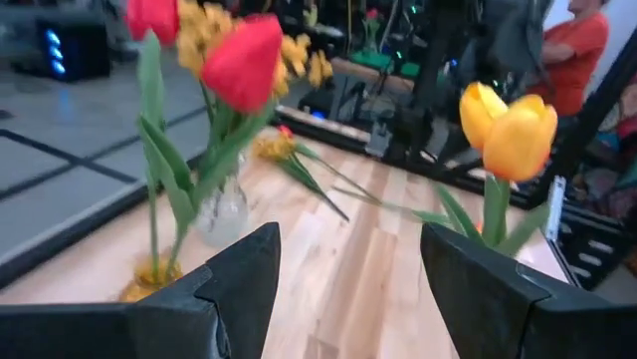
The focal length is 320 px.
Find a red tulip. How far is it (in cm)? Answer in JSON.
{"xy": [240, 65], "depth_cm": 14.4}
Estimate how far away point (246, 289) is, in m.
0.072
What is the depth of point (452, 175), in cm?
83.2
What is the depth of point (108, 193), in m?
1.789
